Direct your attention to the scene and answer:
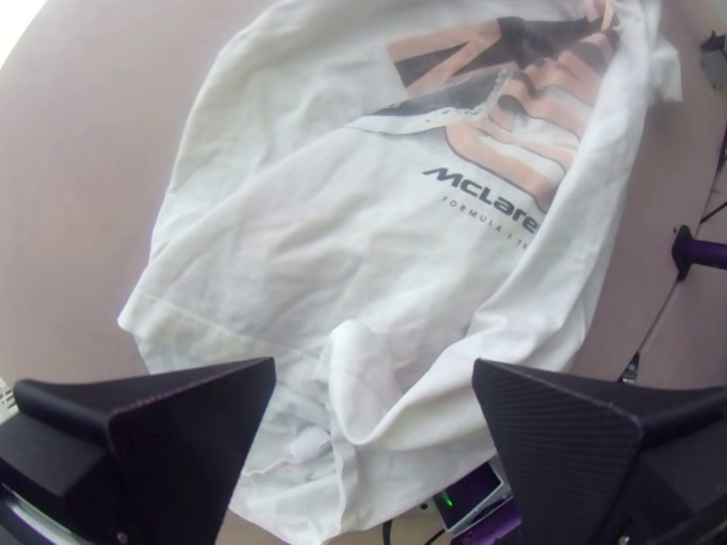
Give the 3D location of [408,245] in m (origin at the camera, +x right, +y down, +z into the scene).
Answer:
(0.025, -0.015, 0.196)

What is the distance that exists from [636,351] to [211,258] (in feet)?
1.351

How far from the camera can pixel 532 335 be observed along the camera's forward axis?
0.607 feet

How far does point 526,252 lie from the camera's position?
18.6 centimetres

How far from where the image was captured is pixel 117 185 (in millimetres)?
209

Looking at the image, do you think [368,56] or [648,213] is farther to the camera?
[648,213]

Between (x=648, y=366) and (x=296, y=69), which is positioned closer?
(x=296, y=69)

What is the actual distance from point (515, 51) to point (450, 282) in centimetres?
20.2

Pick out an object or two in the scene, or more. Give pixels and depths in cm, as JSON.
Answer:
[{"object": "shirt", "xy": [296, 241], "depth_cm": 20.4}]

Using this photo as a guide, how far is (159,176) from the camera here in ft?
0.699

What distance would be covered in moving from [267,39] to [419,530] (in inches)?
17.45

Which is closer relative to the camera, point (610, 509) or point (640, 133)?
point (610, 509)

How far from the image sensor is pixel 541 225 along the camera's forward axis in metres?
0.184

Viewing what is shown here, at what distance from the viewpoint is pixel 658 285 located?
0.915ft

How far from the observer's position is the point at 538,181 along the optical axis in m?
0.183

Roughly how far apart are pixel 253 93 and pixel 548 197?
20.1 centimetres

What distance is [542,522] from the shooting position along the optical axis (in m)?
0.061

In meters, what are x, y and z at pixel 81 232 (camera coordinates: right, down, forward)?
(-0.227, -0.033, 0.210)
